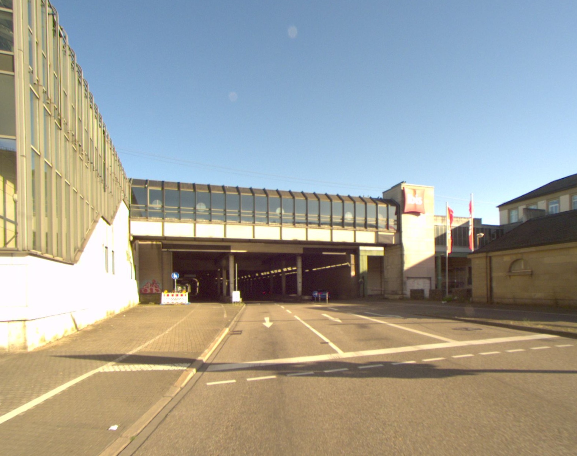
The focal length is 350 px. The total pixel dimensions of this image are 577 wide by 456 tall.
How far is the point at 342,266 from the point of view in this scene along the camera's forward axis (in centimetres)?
4250

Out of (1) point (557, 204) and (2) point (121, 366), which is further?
(1) point (557, 204)

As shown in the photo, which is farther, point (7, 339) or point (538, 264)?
point (538, 264)

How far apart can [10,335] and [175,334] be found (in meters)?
5.08

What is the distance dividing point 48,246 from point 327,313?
47.0ft

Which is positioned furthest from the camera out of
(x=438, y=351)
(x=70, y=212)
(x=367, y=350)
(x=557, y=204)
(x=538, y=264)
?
(x=557, y=204)

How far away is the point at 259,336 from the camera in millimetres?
12173

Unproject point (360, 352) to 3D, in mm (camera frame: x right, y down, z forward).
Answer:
(1787, 3029, 8027)

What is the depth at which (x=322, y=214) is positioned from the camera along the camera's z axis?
34437mm

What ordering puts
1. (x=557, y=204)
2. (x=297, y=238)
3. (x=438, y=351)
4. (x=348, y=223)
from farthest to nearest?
1. (x=557, y=204)
2. (x=348, y=223)
3. (x=297, y=238)
4. (x=438, y=351)

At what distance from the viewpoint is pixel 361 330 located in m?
11.9

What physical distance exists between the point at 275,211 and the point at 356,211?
8637 mm

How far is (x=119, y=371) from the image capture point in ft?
21.9

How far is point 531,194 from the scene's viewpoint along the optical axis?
49.8 m

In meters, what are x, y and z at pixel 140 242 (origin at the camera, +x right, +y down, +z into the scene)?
(-14.10, 1.54, 33.82)

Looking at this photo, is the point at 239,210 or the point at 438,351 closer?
the point at 438,351

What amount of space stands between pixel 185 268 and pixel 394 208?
110 ft

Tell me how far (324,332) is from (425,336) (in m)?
3.46

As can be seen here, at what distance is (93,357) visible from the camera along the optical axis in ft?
25.7

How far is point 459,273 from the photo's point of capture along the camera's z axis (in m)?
51.0

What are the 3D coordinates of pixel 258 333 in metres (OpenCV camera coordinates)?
(-1.13, 4.05, 12.90)

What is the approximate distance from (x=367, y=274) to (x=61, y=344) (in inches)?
1370

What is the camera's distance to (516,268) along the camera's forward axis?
2527 centimetres
